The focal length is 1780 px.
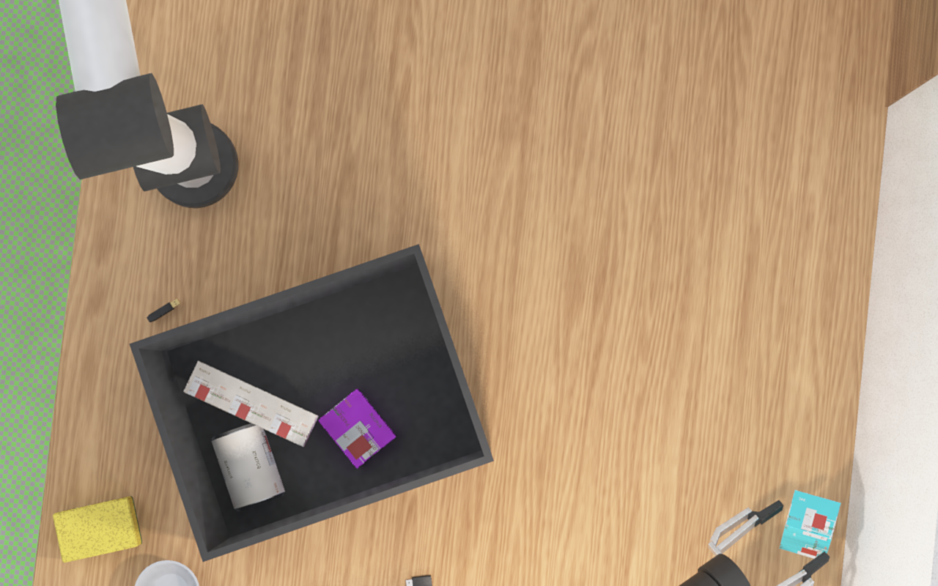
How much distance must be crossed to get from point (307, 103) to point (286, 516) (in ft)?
1.942

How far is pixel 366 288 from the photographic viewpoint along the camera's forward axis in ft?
8.341

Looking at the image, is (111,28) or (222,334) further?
(222,334)

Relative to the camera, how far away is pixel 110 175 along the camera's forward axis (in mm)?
2553

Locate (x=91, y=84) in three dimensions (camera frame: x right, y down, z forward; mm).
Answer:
(-406, -224, 1912)

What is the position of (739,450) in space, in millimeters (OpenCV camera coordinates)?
(386, 225, 2534)

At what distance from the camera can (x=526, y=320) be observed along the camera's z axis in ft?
8.344

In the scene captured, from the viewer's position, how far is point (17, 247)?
315.4 centimetres

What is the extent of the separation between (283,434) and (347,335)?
0.183 m

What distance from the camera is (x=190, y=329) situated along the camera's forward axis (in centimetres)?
232.2

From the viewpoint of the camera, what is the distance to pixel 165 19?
256.4cm

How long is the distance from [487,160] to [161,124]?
73.2cm

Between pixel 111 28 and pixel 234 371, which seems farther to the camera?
pixel 234 371

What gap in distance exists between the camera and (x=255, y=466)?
8.065 ft

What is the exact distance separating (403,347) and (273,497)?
28.1 centimetres

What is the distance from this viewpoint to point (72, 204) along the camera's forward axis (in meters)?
3.158

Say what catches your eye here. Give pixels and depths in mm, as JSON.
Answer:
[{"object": "can", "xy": [248, 466], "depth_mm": 2456}, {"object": "box", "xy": [357, 428], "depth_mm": 2505}]

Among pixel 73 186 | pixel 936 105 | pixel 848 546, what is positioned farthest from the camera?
pixel 73 186
